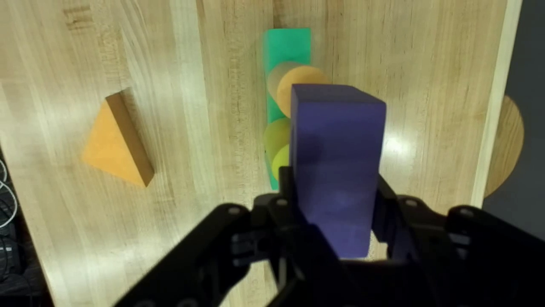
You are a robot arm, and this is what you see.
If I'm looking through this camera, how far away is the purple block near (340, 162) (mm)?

141

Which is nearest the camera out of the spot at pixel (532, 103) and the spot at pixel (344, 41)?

spot at pixel (344, 41)

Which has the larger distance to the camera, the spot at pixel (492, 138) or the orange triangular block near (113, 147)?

spot at pixel (492, 138)

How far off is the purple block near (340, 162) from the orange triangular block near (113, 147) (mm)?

271

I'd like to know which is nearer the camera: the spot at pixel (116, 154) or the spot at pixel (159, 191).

spot at pixel (116, 154)

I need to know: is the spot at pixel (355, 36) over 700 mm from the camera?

nope

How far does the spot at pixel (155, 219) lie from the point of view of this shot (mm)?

401

